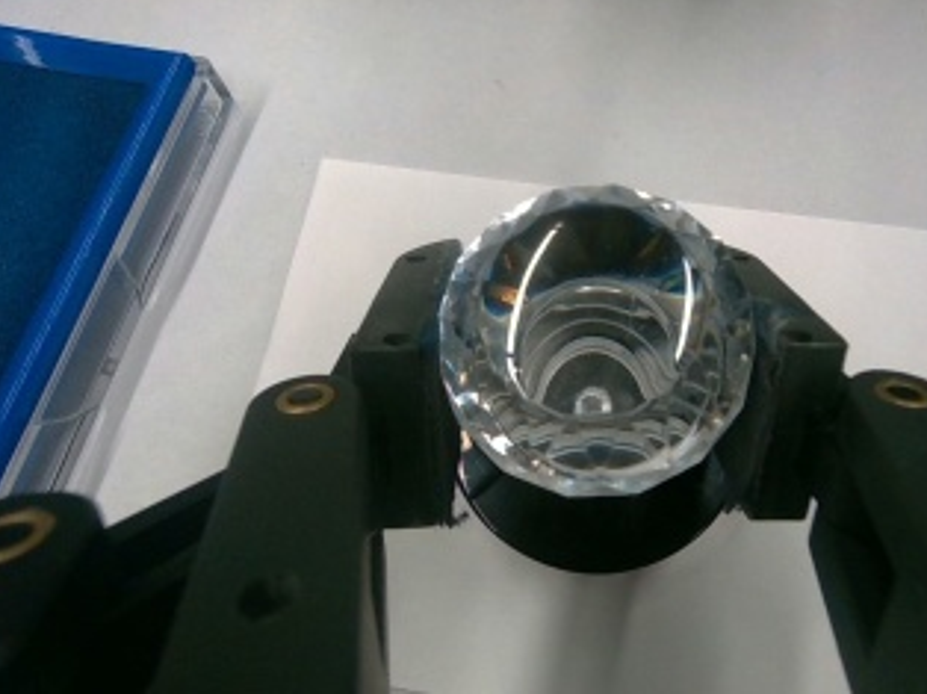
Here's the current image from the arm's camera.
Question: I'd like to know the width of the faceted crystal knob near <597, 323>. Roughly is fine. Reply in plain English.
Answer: My estimate is 4 centimeters.

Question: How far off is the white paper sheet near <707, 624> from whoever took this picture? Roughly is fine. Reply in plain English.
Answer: The depth is 12 centimeters.

